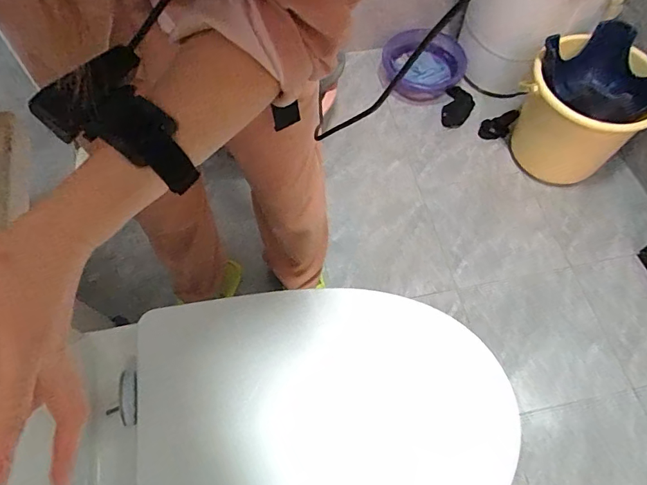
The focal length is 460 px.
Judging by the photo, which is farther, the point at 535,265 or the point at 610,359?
the point at 535,265

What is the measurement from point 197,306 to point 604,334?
995mm

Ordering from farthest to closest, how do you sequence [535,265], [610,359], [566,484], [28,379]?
[535,265]
[610,359]
[566,484]
[28,379]

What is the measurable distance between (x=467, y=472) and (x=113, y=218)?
50.4 cm

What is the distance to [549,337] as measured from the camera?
1.11 m

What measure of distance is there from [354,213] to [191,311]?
2.329 ft

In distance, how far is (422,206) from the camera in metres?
1.27

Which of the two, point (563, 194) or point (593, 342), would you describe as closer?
point (593, 342)

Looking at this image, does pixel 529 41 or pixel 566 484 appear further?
pixel 529 41

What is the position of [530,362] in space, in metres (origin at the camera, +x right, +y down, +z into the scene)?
(0.488, 0.283, 1.080)

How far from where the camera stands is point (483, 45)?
1.35m

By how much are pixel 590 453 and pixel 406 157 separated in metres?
0.86

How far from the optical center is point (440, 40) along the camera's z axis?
1.41 m

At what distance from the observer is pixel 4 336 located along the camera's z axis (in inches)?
9.74

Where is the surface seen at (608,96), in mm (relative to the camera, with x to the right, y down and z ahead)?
(681, -350, 1092)

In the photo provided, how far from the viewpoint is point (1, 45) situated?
1031mm

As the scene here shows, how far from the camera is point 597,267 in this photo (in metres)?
1.21

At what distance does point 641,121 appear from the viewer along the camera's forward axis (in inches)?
42.53

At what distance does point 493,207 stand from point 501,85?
14.34 inches

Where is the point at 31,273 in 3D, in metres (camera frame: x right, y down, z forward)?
(-0.164, 0.017, 0.257)

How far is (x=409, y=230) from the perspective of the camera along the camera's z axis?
4.075 feet

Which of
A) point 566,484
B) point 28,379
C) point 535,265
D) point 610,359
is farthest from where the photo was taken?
point 535,265

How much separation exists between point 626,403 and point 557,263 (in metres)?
0.37
